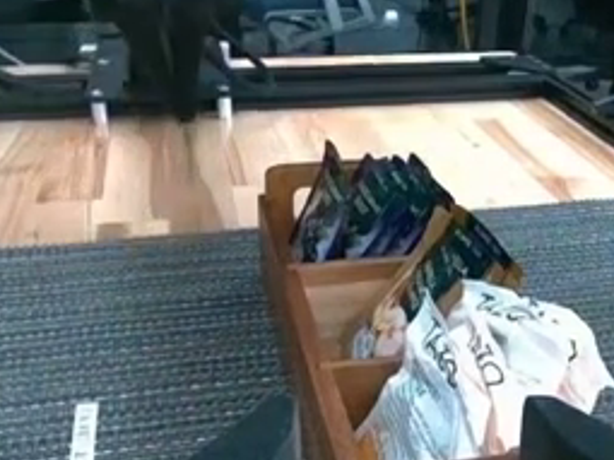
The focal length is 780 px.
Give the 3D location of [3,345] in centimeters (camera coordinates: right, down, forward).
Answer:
(-14.9, 5.7, 38.7)

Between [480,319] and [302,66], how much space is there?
0.574 meters

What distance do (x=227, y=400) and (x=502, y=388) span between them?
0.148 metres

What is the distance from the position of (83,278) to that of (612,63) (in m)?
2.044

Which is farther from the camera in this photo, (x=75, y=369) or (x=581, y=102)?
(x=581, y=102)

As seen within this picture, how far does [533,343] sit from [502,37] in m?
2.013

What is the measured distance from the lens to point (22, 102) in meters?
0.703

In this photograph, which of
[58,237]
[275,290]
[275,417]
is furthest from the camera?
[58,237]

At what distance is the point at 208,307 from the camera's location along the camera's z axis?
0.419 meters

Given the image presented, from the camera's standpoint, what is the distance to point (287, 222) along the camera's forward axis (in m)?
0.402

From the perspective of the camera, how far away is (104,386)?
35.6 cm

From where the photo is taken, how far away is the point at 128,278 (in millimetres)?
447

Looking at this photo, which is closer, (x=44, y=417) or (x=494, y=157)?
(x=44, y=417)

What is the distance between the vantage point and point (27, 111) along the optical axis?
705 millimetres

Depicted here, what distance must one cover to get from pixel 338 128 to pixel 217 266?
10.42 inches

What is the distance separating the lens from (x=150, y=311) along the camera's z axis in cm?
41.4

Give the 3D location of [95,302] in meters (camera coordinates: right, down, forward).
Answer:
(-0.114, 0.040, 0.425)

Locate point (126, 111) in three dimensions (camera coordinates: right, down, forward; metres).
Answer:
(-0.161, -0.104, 0.718)

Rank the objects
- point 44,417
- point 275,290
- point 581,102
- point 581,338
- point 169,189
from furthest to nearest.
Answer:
point 581,102 → point 169,189 → point 275,290 → point 44,417 → point 581,338

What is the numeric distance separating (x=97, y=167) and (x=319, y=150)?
0.565 ft

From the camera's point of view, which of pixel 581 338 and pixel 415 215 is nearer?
pixel 581 338

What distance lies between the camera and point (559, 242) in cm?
48.4

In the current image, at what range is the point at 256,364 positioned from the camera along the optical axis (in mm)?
370
